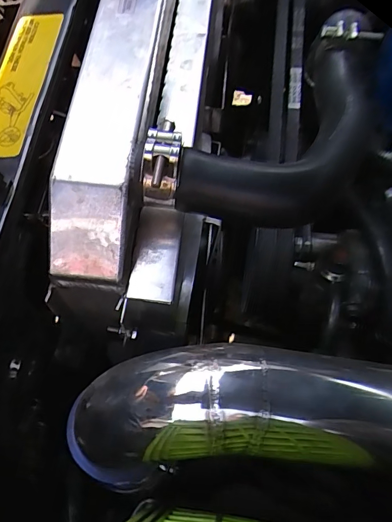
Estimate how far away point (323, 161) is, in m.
0.268
